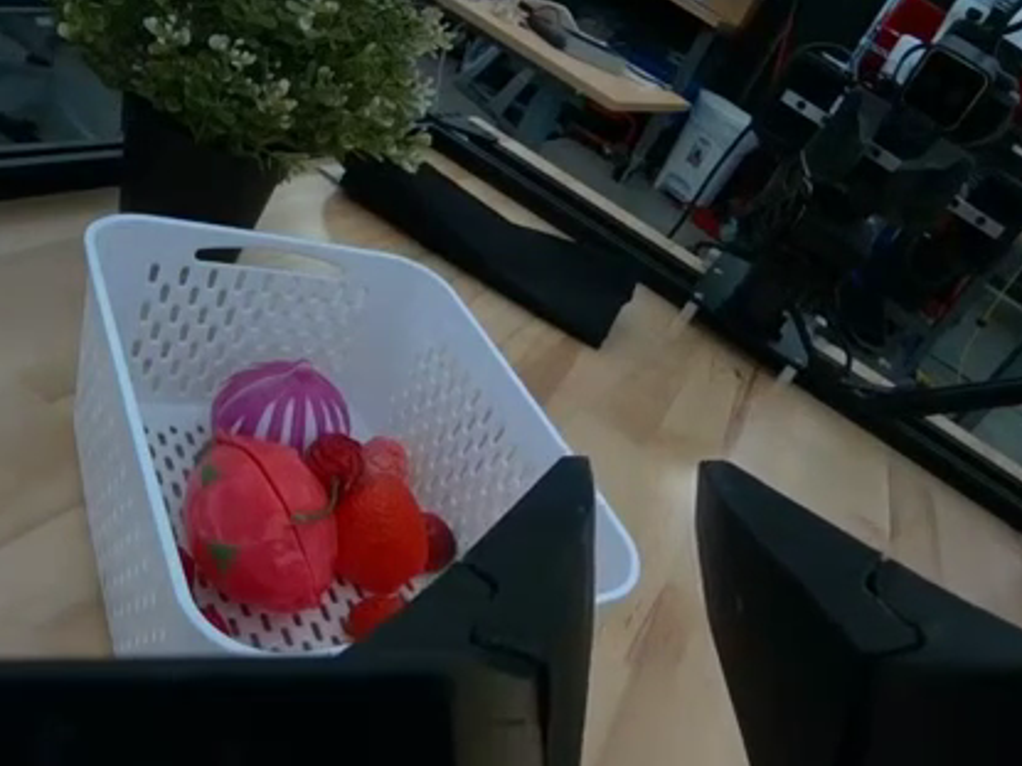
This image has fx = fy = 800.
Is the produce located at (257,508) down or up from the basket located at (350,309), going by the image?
down
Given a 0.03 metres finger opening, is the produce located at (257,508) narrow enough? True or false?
false
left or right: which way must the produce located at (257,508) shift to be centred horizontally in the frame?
right
